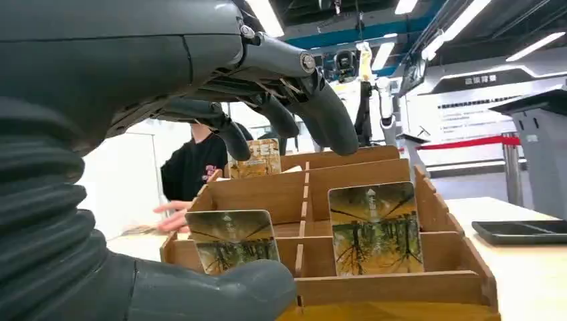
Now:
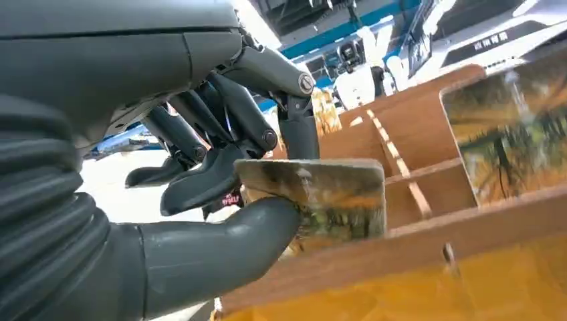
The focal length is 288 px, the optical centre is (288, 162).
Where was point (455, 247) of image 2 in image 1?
[302, 294]
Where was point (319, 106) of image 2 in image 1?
[267, 151]
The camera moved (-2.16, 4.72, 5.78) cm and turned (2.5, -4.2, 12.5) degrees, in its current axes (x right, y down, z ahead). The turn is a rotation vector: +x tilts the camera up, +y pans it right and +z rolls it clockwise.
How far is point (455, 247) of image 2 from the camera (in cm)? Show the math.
Same point in image 1: (302, 294)
Lens distortion: small
Corrected for the turn = (302, 294) rotated by (-2.5, 4.2, -12.5) degrees = (354, 302)
Parallax in x = 354 - 455 = -101 px
Pixels from centre = 354 - 288 = 66 px
Depth = (focal length * move right - pixels from centre * move ahead) / parallax = (288 * (-2.16) - 66 * 5.78) / (-101) = (-622.08 - 381.48) / (-101) = -1003.56 / (-101) = 9.9 cm
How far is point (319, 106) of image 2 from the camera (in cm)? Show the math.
Same point in image 1: (267, 151)
Lens distortion: small
Corrected for the turn = (267, 151) rotated by (-2.5, 4.2, -12.5) degrees = (287, 166)
Parallax in y = 166 - 106 = 60 px
Pixels from centre = 166 - 162 = 4 px
Depth = (focal length * move down - pixels from centre * move ahead) / parallax = (288 * 4.72 - 4 * 5.78) / 60 = (1359.36 - 23.12) / 60 = 1336.24 / 60 = 22.3 cm
